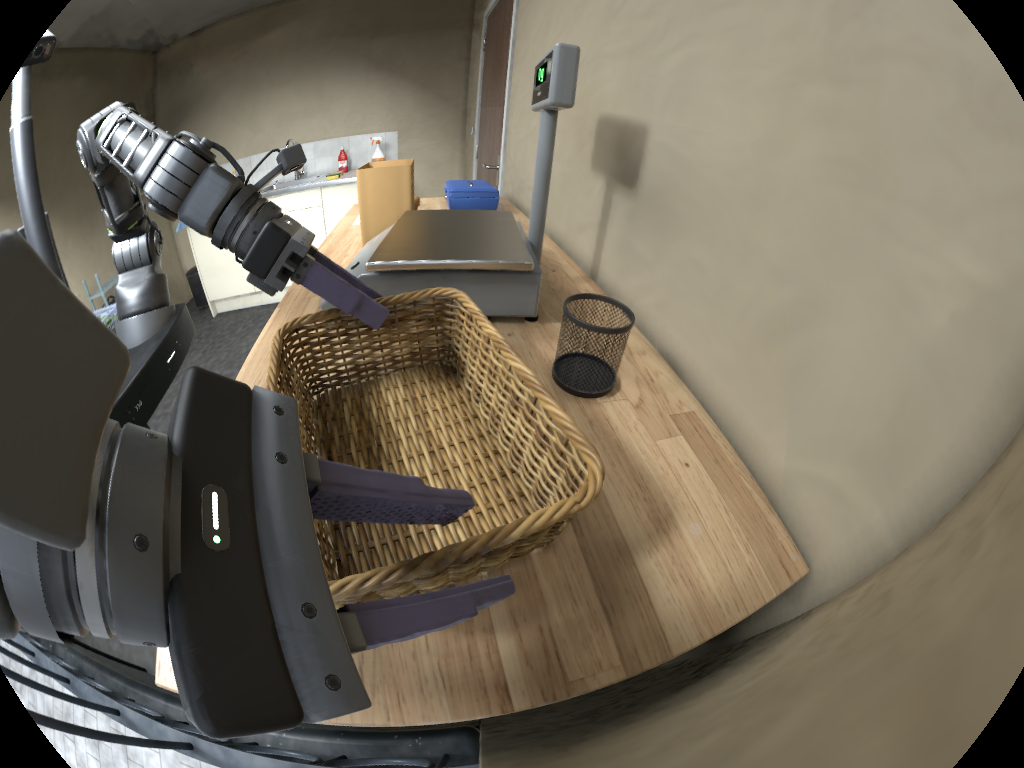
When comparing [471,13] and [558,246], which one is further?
[471,13]

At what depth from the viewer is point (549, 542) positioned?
254mm

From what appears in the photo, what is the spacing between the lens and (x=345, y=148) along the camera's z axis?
2166 mm

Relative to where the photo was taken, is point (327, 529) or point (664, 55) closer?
point (327, 529)

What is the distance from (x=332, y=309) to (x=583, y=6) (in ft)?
2.818

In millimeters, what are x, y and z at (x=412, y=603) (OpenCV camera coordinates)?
(-37, 81, 109)

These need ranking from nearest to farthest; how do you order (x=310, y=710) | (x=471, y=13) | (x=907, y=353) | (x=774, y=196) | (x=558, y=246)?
(x=310, y=710) < (x=907, y=353) < (x=774, y=196) < (x=558, y=246) < (x=471, y=13)

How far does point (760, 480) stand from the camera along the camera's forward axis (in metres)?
0.320

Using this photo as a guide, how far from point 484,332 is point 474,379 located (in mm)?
60

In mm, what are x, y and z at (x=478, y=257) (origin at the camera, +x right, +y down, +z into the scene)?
(-45, -170, 451)

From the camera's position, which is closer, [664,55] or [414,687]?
[414,687]

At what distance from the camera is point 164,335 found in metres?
0.440

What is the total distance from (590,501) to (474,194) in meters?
1.078

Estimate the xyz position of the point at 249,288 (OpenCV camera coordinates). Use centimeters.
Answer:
(-206.0, -74.9, 216.2)

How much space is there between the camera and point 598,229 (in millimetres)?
638

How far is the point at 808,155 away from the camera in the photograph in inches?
7.75

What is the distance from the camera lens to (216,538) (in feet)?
0.197

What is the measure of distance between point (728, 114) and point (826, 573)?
511mm

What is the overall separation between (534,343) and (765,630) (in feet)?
1.645

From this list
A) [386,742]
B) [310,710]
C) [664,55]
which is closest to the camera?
[310,710]

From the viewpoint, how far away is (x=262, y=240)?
0.228 metres

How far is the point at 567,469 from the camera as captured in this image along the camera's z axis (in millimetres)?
250

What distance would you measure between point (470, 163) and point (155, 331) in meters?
2.325
